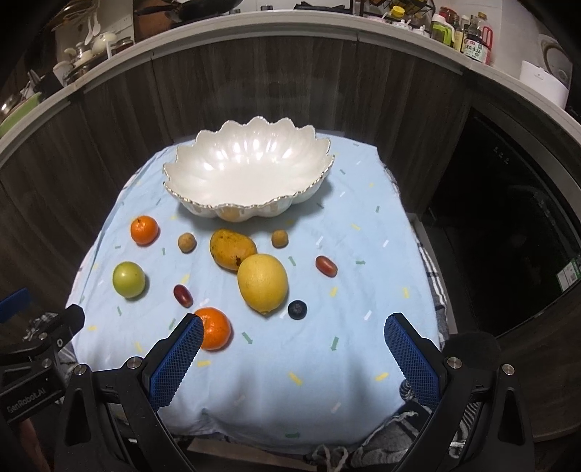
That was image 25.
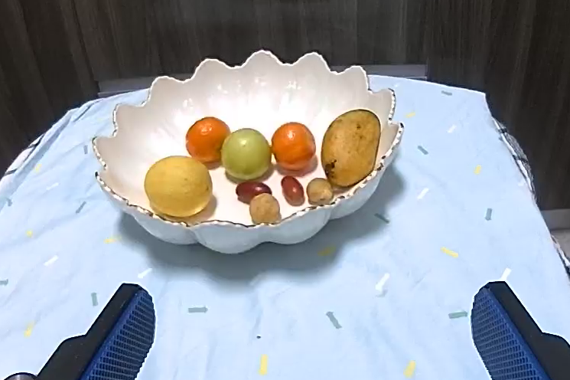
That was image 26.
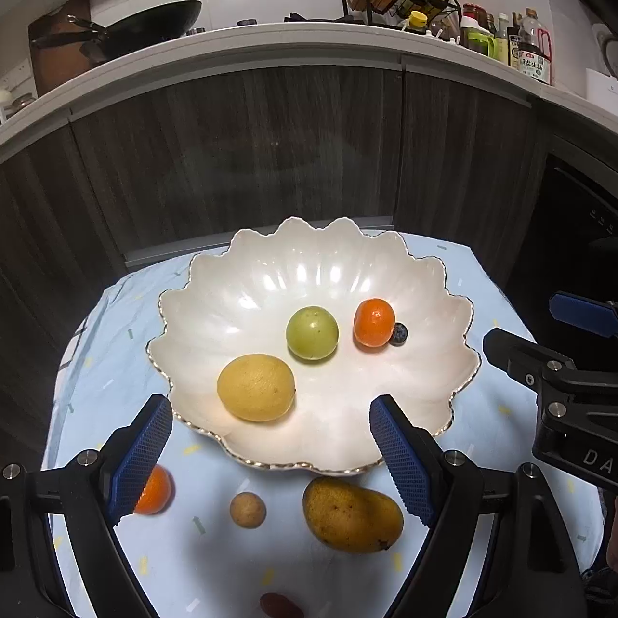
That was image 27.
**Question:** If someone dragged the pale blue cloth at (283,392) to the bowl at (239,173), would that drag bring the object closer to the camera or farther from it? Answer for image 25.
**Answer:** farther

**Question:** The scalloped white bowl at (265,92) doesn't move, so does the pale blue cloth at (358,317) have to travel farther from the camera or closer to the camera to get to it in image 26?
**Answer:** farther

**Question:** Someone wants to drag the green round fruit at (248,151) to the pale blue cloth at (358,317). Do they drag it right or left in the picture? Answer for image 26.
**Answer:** right

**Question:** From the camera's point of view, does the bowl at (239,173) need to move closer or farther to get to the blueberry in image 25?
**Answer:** closer

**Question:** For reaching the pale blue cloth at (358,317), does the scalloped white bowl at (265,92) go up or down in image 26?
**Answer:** down

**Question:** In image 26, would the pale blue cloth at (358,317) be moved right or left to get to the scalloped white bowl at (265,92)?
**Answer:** left

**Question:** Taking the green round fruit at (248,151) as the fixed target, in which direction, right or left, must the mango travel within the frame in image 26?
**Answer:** left

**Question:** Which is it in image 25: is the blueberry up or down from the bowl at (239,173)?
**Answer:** down

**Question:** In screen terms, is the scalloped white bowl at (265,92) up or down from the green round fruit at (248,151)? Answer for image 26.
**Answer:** up

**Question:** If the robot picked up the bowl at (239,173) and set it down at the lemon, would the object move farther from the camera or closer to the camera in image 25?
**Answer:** closer

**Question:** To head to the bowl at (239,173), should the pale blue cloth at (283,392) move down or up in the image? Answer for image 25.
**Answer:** up

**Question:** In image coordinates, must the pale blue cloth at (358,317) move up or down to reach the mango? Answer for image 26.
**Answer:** up

